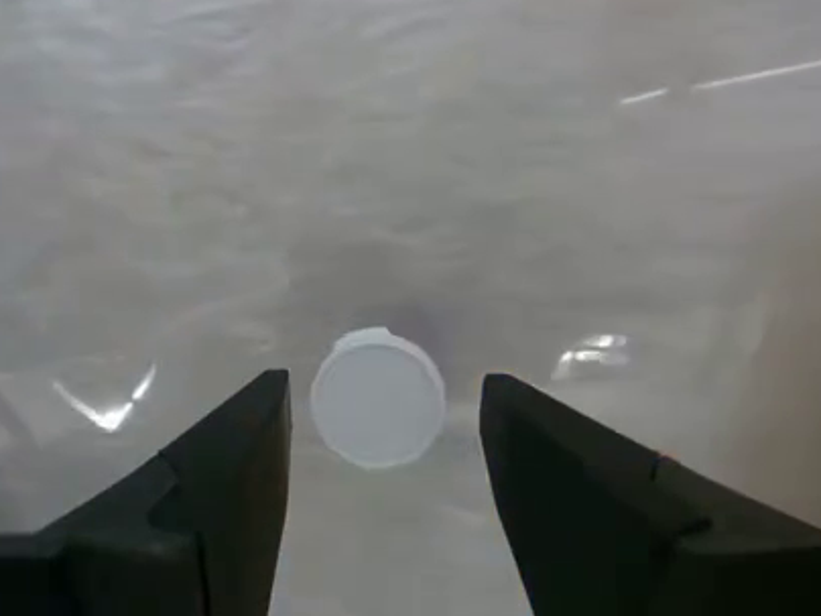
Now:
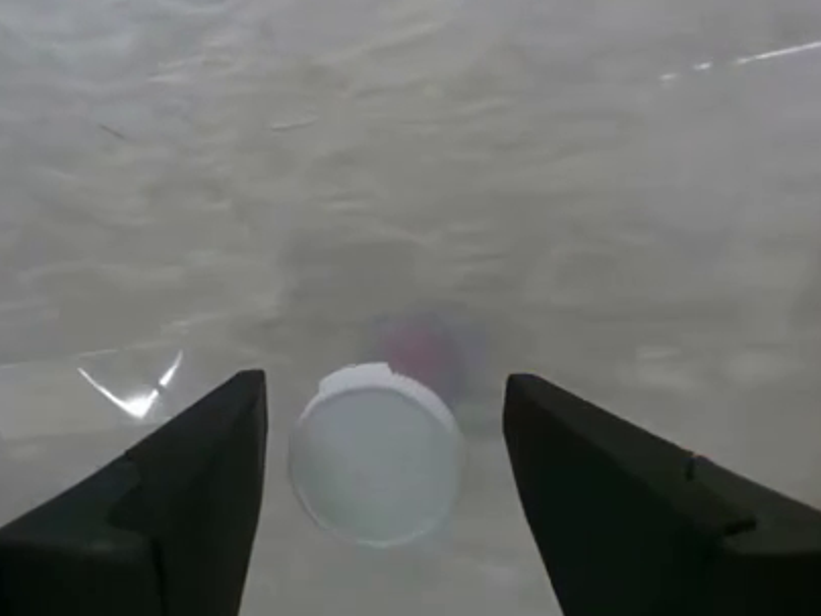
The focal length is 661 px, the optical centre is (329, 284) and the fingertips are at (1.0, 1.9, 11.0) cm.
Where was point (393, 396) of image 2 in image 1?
[391, 351]
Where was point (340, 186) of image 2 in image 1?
[337, 194]
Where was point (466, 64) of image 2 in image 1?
[447, 94]
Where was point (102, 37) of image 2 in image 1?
[136, 67]
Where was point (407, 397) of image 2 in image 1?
[403, 352]
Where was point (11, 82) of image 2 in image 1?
[53, 103]
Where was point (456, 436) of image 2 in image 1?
[440, 389]
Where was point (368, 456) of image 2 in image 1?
[370, 399]
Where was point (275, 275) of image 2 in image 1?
[281, 270]
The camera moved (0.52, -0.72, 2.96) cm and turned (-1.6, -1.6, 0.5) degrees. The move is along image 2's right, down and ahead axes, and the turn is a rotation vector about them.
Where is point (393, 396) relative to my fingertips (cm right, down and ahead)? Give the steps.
Same point in image 1: (391, 351)
Lens distortion: small
Corrected for the turn = (391, 351) rotated by (1.6, 1.6, -0.5) degrees = (410, 332)
Disparity in y = 332 - 396 = -64 px
Pixels from centre = 332 - 284 = 48 px
Depth = (focal length · move down - pixels from centre · move ahead) / disparity = (661 · (-0.72) - 48 · 2.96) / (-64) = (-475.92 - 142.08) / (-64) = -618 / (-64) = 9.7 cm
Right of the camera = (x - centre x) · depth / focal length = (393 - 329) · 9.7 / 661 = 0.9 cm
Down from the camera = (y - centre y) · depth / focal length = (396 - 284) · 9.7 / 661 = 1.6 cm
From the fingertips = (right, down, depth) - fingertips = (0.9, 1.6, 9.7) - (1.0, 1.9, 11.0) = (-0.1, -0.3, -1.3) cm
Is that point where the fingertips would close? yes
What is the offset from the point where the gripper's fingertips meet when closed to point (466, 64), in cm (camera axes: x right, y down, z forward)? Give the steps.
Same point in image 1: (447, 94)
Lens distortion: small
Corrected for the turn = (447, 94) rotated by (1.6, 1.6, -0.5) degrees = (465, 72)
Disparity in y = 72 - 64 = 8 px, too small to triangulate
Estimated depth ≈ 15.3 cm
Right of the camera = (x - centre x) · depth / focal length = (466 - 329) · 15.3 / 661 = 3.2 cm
Down from the camera = (y - centre y) · depth / focal length = (64 - 284) · 15.3 / 661 = -5.1 cm
From the fingertips = (right, down, depth) - fingertips = (3.2, -5.1, 15.3) - (1.0, 1.9, 11.0) = (2.2, -7.0, 4.3) cm
Is that point where the fingertips would close? no
